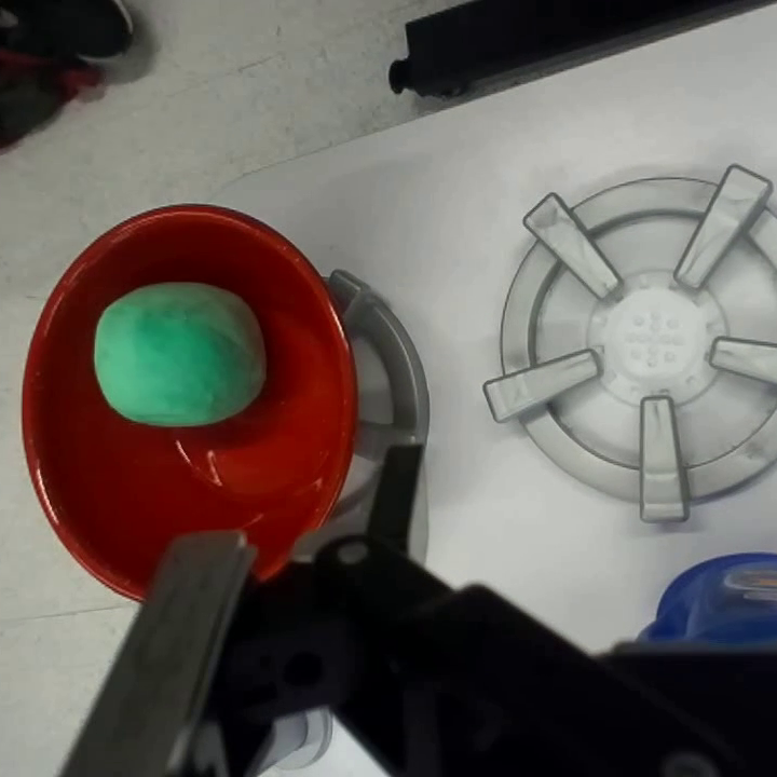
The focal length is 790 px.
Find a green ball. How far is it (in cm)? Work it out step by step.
Location: (178, 338)
Opposite edges: (179, 283), (179, 426)
Size in the image = 426 − 283 = 143 px
Actual size ≈ 5.9 cm
Depth = focal length × actual size / size in the image = 790 × 5.9 / 143 = 32.6 cm
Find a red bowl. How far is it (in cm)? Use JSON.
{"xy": [139, 484], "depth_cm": 36.2}
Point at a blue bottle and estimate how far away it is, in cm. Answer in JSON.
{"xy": [753, 600], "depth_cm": 24.1}
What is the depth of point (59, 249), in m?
1.005
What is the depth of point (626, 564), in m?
0.324
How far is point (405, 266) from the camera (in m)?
0.362
